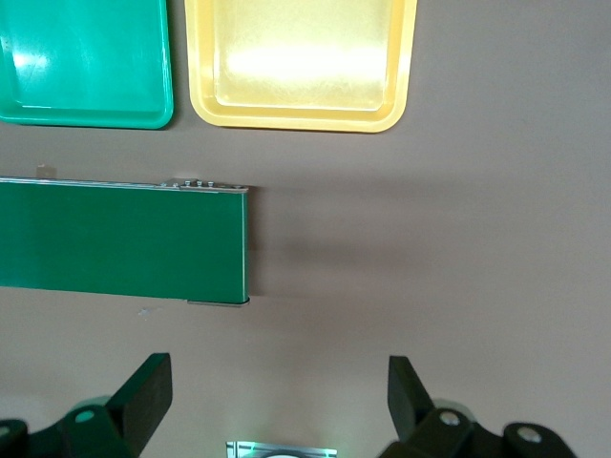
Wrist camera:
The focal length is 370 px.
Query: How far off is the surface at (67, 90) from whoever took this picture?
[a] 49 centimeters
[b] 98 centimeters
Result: [a]
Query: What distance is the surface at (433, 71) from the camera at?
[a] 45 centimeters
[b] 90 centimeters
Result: [a]
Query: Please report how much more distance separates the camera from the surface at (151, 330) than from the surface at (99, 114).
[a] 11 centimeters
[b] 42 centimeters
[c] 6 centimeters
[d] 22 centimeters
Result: [a]
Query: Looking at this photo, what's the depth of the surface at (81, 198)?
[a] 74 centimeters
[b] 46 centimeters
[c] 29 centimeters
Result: [b]
